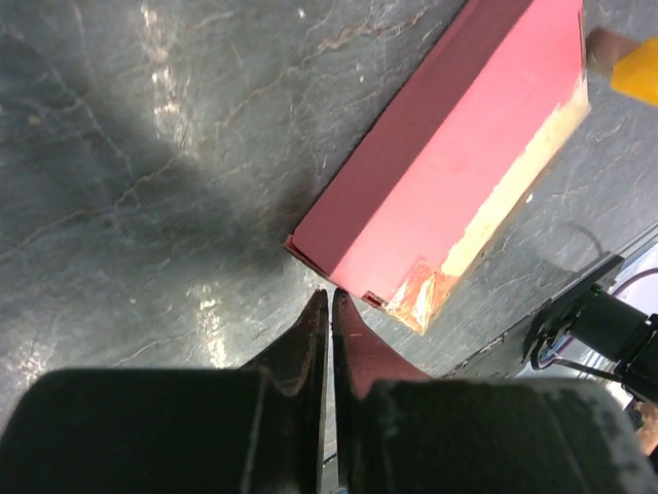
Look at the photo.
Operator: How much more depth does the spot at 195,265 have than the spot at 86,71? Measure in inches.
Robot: 1.6 inches
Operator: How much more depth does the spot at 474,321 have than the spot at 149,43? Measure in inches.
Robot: 8.5 inches
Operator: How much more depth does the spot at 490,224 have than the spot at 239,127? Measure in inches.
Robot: 2.4 inches
